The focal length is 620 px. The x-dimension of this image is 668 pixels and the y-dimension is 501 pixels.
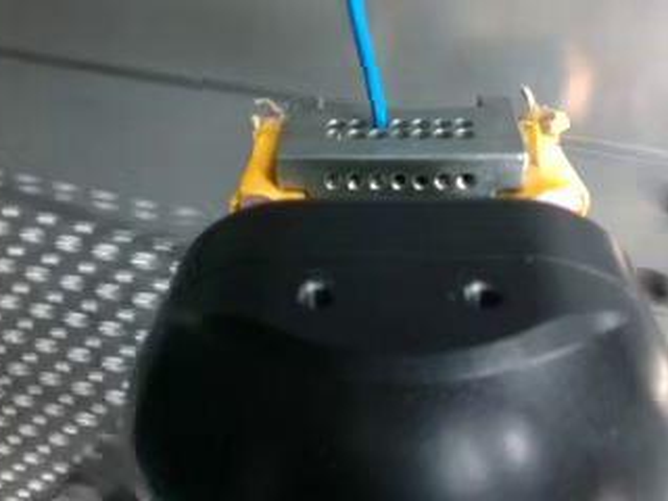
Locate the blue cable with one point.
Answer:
(366, 63)

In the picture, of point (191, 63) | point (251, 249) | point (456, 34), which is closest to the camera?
point (251, 249)

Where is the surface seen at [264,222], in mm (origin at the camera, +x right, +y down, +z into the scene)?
(-12, -5, 108)

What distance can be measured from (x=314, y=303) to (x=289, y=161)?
0.184ft

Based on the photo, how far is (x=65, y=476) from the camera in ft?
1.19

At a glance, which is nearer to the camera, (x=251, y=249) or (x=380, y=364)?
(x=380, y=364)

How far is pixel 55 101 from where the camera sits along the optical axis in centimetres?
27.0

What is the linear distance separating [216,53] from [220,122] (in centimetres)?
2.5

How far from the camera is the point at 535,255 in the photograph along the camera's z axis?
0.10m

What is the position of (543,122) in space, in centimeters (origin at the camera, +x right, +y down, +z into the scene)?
(5.4, -3.3, 15.9)

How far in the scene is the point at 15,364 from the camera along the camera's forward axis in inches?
13.40

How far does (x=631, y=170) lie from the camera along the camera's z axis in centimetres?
20.1

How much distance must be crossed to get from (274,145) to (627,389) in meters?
0.10

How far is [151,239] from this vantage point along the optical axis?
280 millimetres

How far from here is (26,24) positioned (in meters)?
0.26

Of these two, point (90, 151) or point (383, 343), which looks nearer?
point (383, 343)

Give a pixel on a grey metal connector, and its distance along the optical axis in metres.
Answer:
(401, 159), 0.140 metres

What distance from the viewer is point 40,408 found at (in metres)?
0.35
